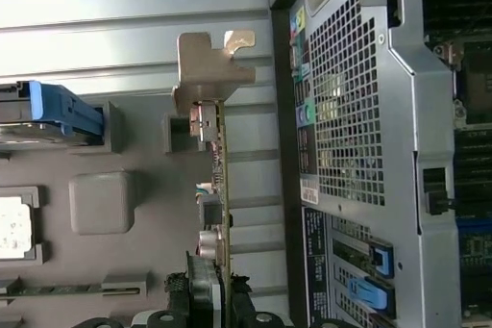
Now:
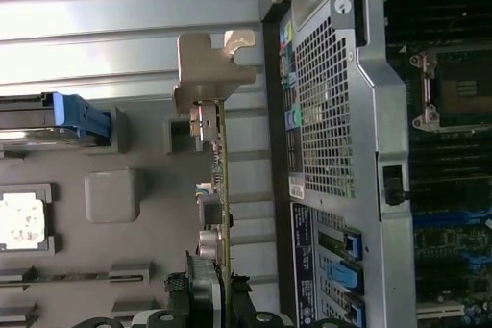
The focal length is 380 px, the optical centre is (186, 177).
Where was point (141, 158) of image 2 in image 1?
[137, 158]
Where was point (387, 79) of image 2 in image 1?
[429, 65]
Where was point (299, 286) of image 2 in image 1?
[311, 298]
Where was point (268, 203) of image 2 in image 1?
[276, 208]
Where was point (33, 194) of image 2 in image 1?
[18, 198]
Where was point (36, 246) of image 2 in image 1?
[22, 255]
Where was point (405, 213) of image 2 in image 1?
[450, 224]
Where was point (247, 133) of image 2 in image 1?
[253, 131]
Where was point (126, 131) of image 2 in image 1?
[120, 129]
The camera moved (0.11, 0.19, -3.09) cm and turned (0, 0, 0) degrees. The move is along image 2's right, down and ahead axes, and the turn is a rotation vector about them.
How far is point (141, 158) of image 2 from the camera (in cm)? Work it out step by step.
In image 1: (137, 158)
Lens distortion: small
Without the rotation = (137, 158) rotated by (0, 0, 0) degrees = (137, 158)
Disparity in x = 137 - 141 = -4 px, too small to triangulate
Estimated depth ~ 35.0 cm
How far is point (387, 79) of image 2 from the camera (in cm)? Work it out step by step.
In image 1: (429, 65)
Lens distortion: small
Without the rotation = (429, 65) rotated by (0, 0, 0) degrees = (429, 65)
Disparity in x = 429 - 387 = 42 px
Pixels from centre = 429 - 186 = 243 px
Depth = (focal length * move right - pixels from centre * move ahead) / disparity = (380 * 0.11 - 243 * (-3.09)) / 42 = (41.8 - (-750.87)) / 42 = 792.67 / 42 = 18.9 cm
